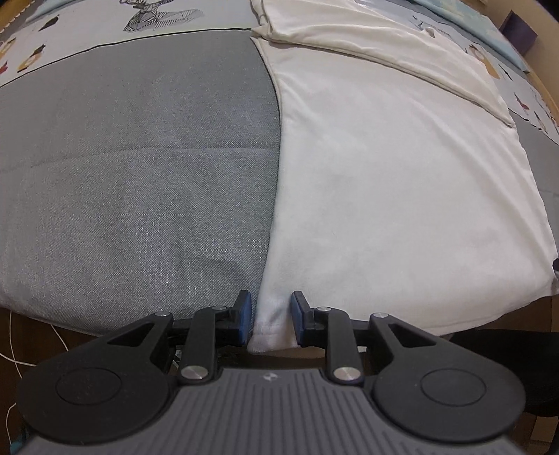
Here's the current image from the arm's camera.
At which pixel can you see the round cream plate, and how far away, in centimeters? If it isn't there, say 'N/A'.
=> N/A
Does this frame include the white garment? True or false?
=> True
